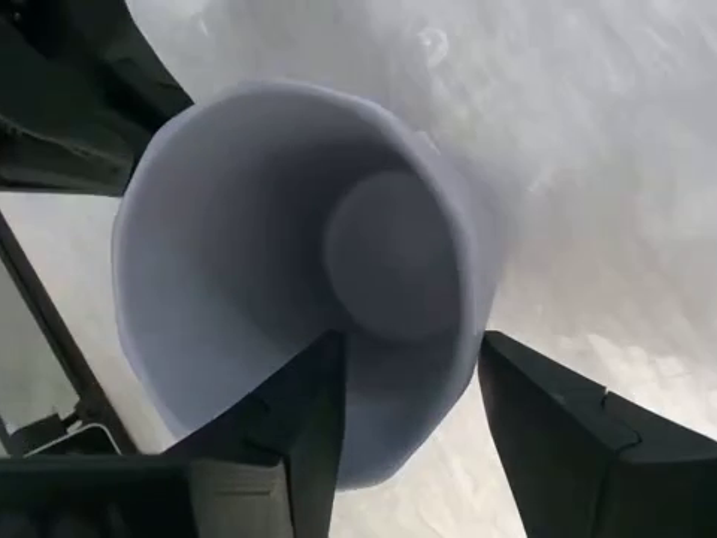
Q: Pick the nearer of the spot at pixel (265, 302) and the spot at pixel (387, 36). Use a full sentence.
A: Between the spot at pixel (265, 302) and the spot at pixel (387, 36), the one that comes first in depth is the spot at pixel (265, 302).
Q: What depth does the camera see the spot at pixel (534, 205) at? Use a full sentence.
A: The spot at pixel (534, 205) is at a depth of 16.0 centimetres.
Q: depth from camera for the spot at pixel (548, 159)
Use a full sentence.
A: The z-distance from the camera to the spot at pixel (548, 159) is 15.6 centimetres.
